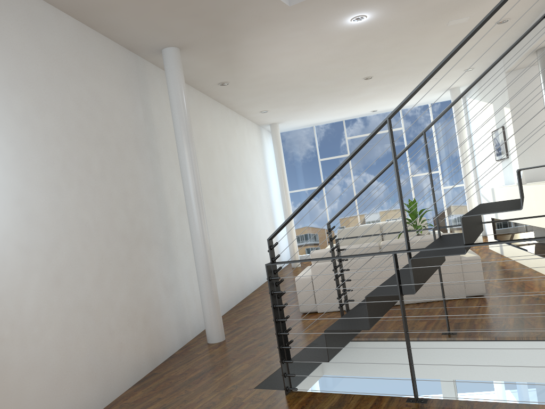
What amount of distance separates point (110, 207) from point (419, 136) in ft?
6.73

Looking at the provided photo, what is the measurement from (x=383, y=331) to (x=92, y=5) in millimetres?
2903

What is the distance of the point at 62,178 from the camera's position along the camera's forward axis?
268 cm

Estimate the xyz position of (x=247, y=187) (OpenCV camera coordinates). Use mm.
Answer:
(-348, -401, 6501)

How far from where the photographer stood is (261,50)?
13.7 feet

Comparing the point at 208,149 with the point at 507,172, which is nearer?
the point at 208,149

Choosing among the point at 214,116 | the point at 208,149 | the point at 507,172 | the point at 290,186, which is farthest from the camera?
the point at 290,186

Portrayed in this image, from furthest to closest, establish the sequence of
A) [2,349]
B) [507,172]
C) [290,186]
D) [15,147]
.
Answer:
[290,186] > [507,172] > [15,147] > [2,349]

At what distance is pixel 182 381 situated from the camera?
3008 mm

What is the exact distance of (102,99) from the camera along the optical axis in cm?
322

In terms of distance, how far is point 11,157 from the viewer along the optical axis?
234cm

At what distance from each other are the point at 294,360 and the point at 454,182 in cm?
658

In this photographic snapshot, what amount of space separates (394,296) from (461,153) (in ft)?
16.9

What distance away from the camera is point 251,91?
18.2 feet

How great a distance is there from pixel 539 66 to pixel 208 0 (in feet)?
11.9

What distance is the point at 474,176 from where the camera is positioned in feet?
26.5

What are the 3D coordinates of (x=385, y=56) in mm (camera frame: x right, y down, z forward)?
(1186, -1684, 4947)

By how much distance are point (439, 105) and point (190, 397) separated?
7106mm

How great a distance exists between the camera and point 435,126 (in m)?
8.24

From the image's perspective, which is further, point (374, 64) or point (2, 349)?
point (374, 64)

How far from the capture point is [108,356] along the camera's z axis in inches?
113

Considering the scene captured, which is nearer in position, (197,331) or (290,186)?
(197,331)

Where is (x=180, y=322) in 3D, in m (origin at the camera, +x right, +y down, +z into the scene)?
(-0.76, 0.87, 3.88)
